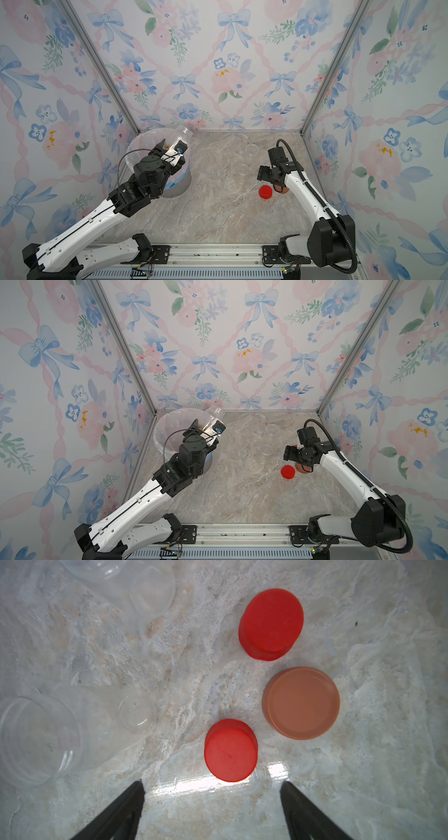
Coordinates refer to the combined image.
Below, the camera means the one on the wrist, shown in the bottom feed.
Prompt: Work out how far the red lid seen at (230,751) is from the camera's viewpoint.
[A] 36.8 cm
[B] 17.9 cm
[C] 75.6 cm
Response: B

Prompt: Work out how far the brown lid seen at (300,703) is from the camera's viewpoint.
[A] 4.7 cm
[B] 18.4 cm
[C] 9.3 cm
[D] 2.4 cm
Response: B

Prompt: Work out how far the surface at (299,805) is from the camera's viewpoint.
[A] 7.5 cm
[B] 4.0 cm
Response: A

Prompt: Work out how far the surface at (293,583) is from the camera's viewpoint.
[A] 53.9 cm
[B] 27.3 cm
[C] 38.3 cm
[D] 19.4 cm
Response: D

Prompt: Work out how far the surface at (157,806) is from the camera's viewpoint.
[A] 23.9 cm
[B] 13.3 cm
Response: A

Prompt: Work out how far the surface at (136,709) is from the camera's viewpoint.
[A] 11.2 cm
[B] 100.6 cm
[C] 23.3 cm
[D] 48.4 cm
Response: C

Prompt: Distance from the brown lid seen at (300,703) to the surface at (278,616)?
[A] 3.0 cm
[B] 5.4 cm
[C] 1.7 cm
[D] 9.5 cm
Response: D

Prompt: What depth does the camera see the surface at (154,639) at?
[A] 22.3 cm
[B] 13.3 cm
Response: A

